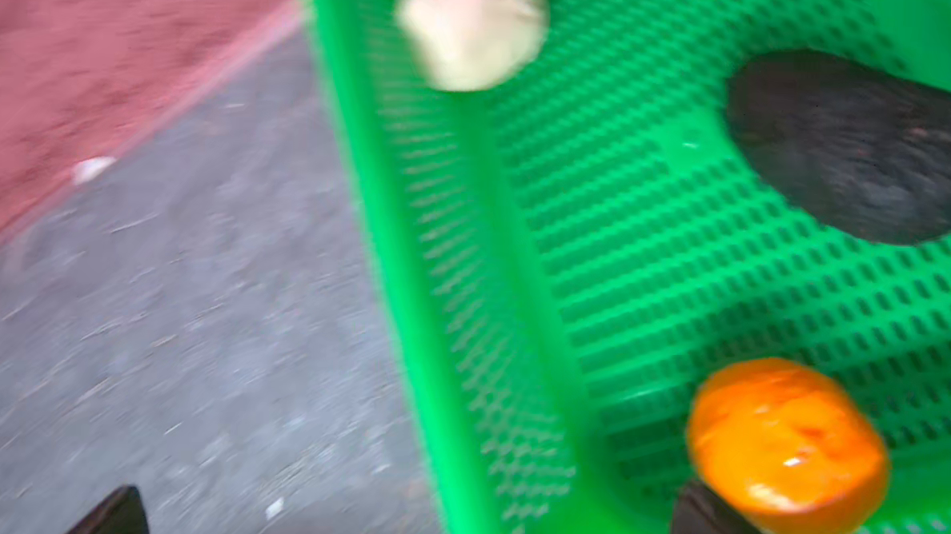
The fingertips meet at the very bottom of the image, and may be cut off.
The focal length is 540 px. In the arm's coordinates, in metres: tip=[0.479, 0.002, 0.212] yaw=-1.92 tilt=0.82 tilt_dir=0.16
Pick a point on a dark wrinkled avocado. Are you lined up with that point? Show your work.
Dark wrinkled avocado: at (871, 147)
Where the gripper would land if lowered straight down: (578, 408)
Error right in the image ≈ 0.112 m
Error up in the image ≈ 0.090 m
Image right, in the arm's axes = (cos(yaw), sin(yaw)) = (cos(-1.92), sin(-1.92)) = (-0.342, -0.940)
Image up, in the arm's axes = (-sin(yaw), cos(yaw)) = (0.940, -0.342)
Move = error right × image right + error up × image up = 0.112 × (-0.342, -0.940) + 0.090 × (0.940, -0.342) = (0.046, -0.136) m
Goal = tip + move = (0.479, 0.002) + (0.046, -0.136) = (0.525, -0.134) m
Length of the move = √(0.046² + (-0.136)²) = 0.144 m
Lined up (within 0.02 m)? 0.144 ≥ 0.02, so no
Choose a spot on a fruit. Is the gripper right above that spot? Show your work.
Fruit: at (786, 447)
Where the gripper would land if lowered straight down: (578, 408)
Error right in the image ≈ 0.076 m
Error up in the image ≈ -0.005 m
Image right, in the arm's axes = (cos(yaw), sin(yaw)) = (cos(-1.92), sin(-1.92)) = (-0.342, -0.940)
Image up, in the arm's axes = (-sin(yaw), cos(yaw)) = (0.940, -0.342)
Move = error right × image right + error up × image up = 0.076 × (-0.342, -0.940) + (-0.005) × (0.940, -0.342) = (-0.031, -0.070) m
Goal = tip + move = (0.479, 0.002) + (-0.031, -0.070) = (0.448, -0.068) m
Length of the move = √((-0.031)² + (-0.070)²) = 0.077 m
Lined up (within 0.02 m)? 0.077 ≥ 0.02, so no
